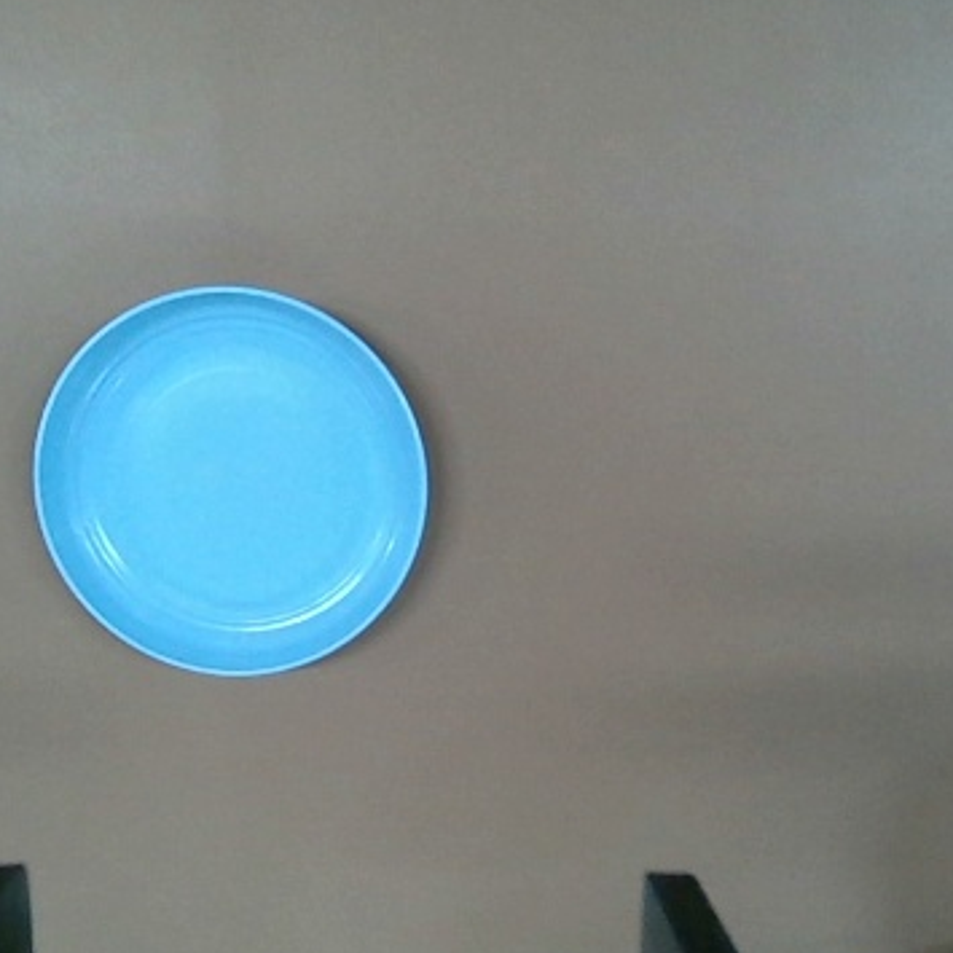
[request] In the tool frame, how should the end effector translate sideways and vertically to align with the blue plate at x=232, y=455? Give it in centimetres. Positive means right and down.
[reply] -8.1, -4.9
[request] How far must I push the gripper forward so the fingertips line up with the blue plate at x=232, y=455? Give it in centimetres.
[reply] 38.8
